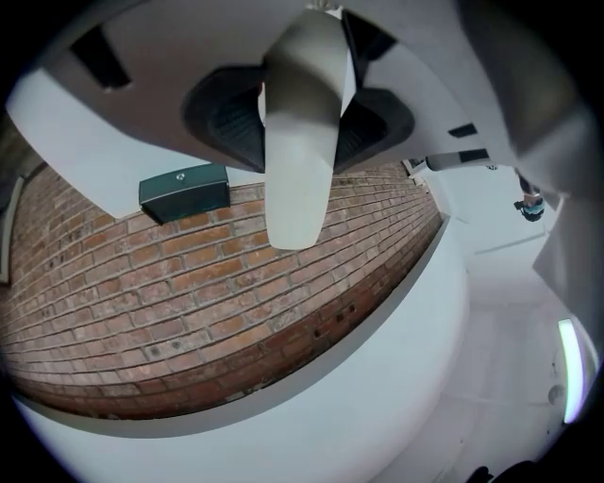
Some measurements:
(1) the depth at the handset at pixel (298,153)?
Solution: Roughly 8.2 centimetres
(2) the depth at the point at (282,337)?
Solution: Roughly 43.7 centimetres
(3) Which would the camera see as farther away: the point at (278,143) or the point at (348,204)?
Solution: The point at (348,204)
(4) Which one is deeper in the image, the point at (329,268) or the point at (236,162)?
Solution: The point at (329,268)
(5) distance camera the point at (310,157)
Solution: Roughly 8.4 centimetres
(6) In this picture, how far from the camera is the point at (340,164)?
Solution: Roughly 8.3 centimetres
